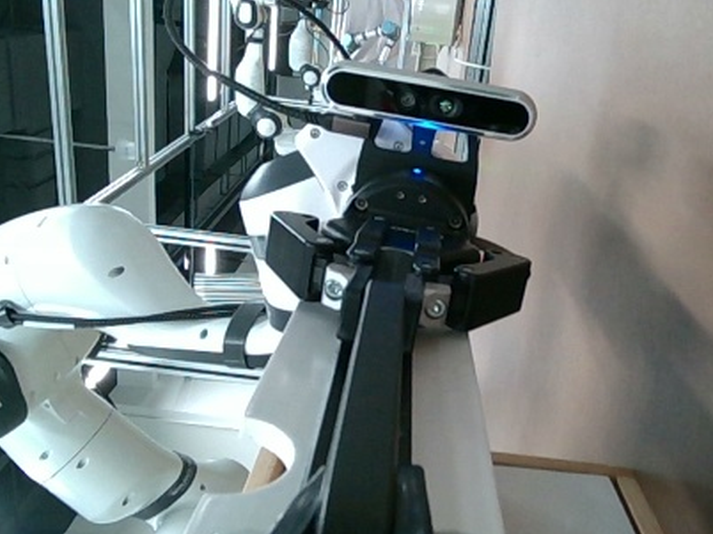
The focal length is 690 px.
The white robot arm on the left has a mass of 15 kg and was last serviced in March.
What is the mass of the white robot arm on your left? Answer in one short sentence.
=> The white robot arm has a mass of 15 kg.
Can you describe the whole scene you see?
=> A black gripper with a silver-rimmed camera bar and blue lights faces me, and white robot arm segments with black cables are to the left. Behind them are metal frame bars and more white robotic equipment. On the right is a plain pale surface with shadows across it.
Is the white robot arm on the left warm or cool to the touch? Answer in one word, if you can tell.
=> Unknown
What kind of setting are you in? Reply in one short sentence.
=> I am in an indoor robotics workspace with metal framing.
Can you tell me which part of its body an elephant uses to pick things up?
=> Its trunk
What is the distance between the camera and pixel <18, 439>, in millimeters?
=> Its depth is about 690 mm.
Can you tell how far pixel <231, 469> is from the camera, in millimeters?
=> The camera is 874 mm from pixel <231, 469>.
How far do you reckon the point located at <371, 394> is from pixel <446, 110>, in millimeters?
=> 190 mm
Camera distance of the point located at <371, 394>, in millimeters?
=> It's roughly 175 mm from the lens.
